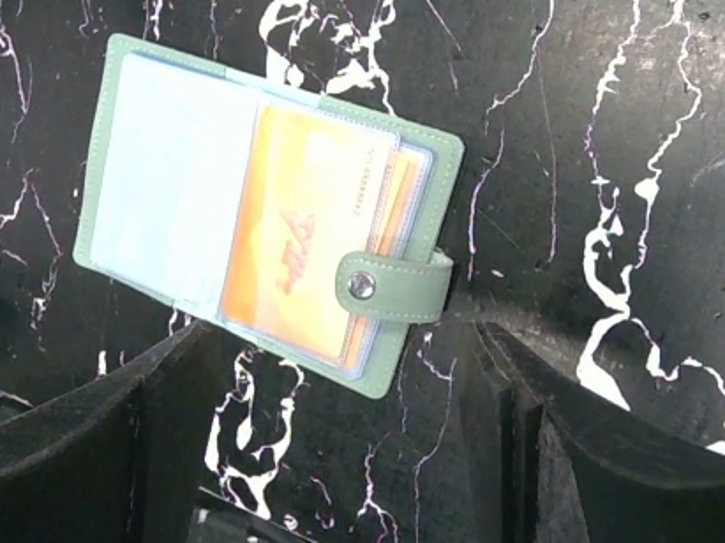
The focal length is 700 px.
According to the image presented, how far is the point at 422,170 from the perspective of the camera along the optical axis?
0.245 m

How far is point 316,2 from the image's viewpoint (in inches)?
10.14

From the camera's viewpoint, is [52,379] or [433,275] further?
[52,379]

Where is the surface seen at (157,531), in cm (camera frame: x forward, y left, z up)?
(10.4, 3.0, -3.8)

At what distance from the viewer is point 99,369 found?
0.329 m

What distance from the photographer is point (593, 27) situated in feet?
0.726

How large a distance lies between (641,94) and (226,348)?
190mm

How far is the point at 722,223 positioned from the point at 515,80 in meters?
0.081

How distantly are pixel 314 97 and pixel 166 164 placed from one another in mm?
70

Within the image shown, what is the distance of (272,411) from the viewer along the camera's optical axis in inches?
11.55

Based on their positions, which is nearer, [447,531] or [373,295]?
[373,295]

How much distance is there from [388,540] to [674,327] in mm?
140

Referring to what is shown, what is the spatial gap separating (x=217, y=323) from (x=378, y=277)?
0.087 meters

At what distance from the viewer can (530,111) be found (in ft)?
0.766

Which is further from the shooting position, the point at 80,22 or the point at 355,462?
the point at 80,22

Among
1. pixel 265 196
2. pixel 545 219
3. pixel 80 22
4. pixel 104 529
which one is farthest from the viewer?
pixel 80 22

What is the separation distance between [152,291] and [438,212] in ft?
0.440

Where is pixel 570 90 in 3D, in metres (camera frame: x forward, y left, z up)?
(0.227, -0.069, 0.060)

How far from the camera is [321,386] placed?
28.2 cm

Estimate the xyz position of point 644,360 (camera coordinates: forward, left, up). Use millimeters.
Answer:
(231, -95, -30)

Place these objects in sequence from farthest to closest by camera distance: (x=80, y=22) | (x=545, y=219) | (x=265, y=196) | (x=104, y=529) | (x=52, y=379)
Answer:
1. (x=52, y=379)
2. (x=80, y=22)
3. (x=265, y=196)
4. (x=545, y=219)
5. (x=104, y=529)

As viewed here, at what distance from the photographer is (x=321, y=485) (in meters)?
0.289

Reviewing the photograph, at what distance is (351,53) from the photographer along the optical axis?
0.255 m
